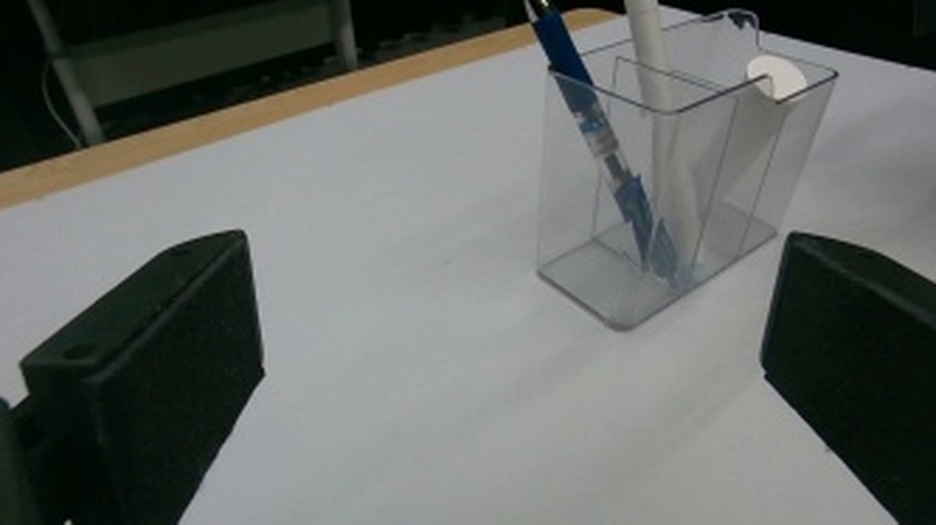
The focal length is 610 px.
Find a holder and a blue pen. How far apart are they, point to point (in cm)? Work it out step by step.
Holder: pixel (706, 150), depth ≈ 23.0 cm
Blue pen: pixel (656, 251), depth ≈ 24.8 cm
Offset across the image ≈ 4.0 cm
Depth offset = 24.8 - 23.0 = 1.8 cm
Total distance = √(offset across the image² + depth offset²) = √(4.0² + 1.8²) = 4.4 cm
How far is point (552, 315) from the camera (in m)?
0.282
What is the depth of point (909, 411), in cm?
7.2
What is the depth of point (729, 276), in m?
0.301
